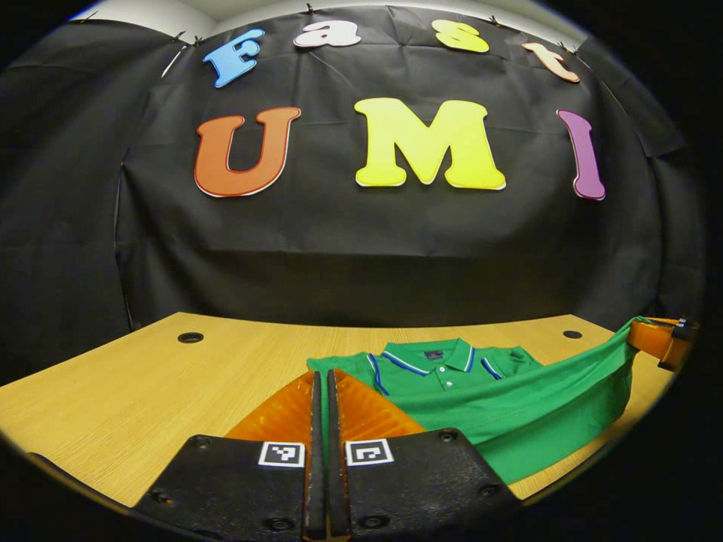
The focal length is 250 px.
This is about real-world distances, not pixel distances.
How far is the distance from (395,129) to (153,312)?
0.886 meters

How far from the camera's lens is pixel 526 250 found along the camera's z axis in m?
0.502

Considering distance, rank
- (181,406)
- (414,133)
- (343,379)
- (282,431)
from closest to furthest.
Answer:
(282,431) → (343,379) → (181,406) → (414,133)

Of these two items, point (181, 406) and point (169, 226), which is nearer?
point (181, 406)

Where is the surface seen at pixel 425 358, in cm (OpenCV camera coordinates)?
(10.7, 16.0, 36.2)

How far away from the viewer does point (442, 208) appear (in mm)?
503

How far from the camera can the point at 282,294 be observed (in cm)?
53.4

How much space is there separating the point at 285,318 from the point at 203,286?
0.242 metres

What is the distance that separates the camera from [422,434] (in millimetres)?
64

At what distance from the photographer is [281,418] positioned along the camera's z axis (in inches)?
3.11

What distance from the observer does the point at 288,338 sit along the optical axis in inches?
17.03

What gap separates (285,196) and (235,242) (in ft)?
0.577

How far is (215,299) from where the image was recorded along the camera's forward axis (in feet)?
1.741

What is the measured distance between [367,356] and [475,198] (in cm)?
44.9

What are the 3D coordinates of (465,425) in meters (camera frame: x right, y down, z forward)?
(0.121, 0.187, 0.194)

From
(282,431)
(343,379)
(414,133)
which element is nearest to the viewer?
(282,431)

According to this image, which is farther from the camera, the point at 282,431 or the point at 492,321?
the point at 492,321

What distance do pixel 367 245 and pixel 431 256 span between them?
142 millimetres

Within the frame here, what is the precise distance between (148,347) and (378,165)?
646 mm

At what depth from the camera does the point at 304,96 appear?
0.491 meters

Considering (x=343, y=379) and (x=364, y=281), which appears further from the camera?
(x=364, y=281)

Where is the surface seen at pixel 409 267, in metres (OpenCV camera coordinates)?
(0.105, -0.009, 0.520)

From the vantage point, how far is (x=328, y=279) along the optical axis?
0.529m
